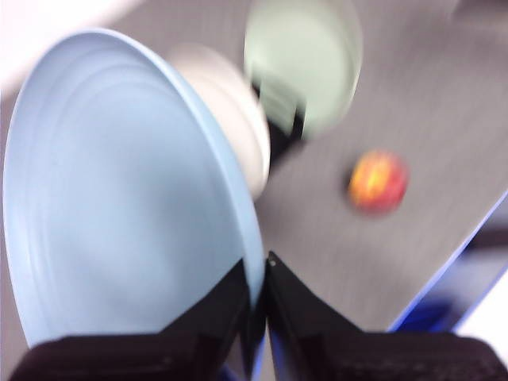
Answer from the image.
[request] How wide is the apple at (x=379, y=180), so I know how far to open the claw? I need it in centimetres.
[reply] Approx. 7.1 centimetres
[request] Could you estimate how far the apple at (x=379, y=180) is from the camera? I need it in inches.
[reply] Approx. 18.1 inches
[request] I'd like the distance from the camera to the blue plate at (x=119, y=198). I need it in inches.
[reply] Approx. 7.4 inches
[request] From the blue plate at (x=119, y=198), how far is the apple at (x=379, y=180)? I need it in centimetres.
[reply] Approx. 35.2 centimetres
